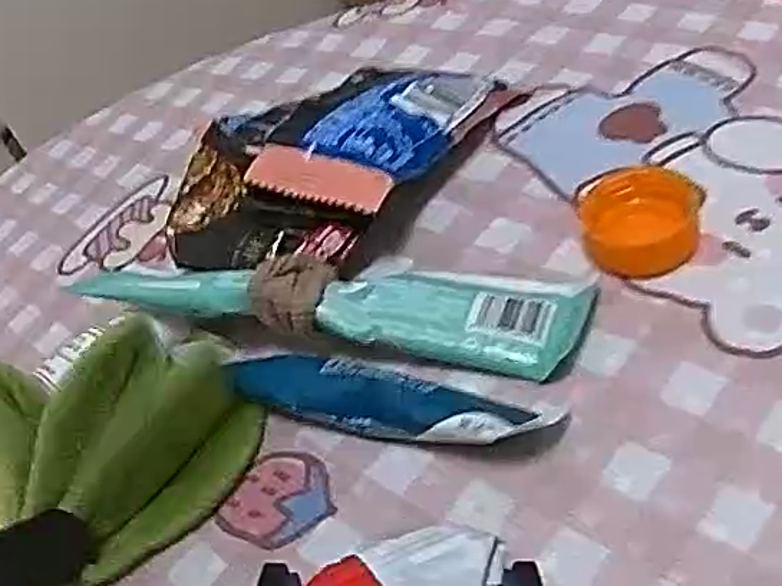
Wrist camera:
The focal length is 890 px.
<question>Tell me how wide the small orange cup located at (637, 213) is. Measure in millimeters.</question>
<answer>I'd estimate 30 millimeters.</answer>
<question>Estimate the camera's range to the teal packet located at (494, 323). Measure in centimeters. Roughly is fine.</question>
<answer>Maybe 21 centimeters.</answer>
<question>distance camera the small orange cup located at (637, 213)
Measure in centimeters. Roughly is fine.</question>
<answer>That's 21 centimeters.</answer>
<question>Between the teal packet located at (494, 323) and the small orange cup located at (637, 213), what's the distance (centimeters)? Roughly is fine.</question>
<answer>Estimated: 5 centimeters.</answer>
